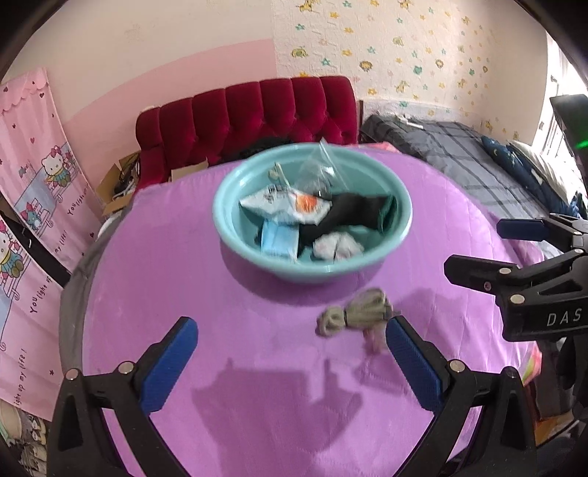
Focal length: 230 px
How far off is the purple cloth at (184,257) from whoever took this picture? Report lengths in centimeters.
35.0 centimeters
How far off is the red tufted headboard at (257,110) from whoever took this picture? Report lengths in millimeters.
999 millimeters
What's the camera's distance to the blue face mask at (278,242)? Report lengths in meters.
0.296 meters
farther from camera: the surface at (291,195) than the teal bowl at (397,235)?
Yes
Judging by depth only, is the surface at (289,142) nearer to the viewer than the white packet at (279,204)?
No
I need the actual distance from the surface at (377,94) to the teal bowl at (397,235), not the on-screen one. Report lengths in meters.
1.482 meters
